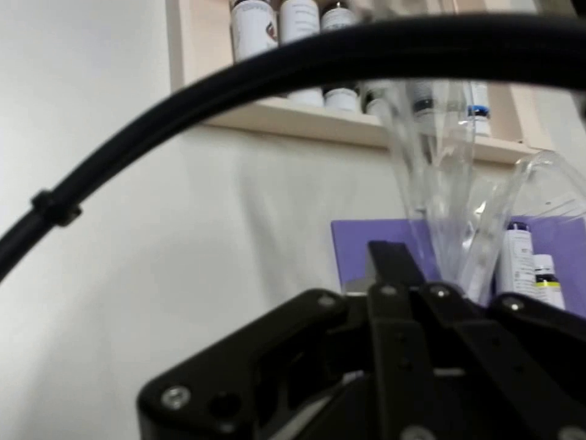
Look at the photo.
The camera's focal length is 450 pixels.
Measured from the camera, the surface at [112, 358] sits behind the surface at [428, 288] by 5.1cm.
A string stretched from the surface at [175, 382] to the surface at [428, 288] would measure 7.5cm.
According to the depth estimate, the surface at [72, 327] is 17.6cm from the camera.
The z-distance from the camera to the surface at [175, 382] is 9.0cm.
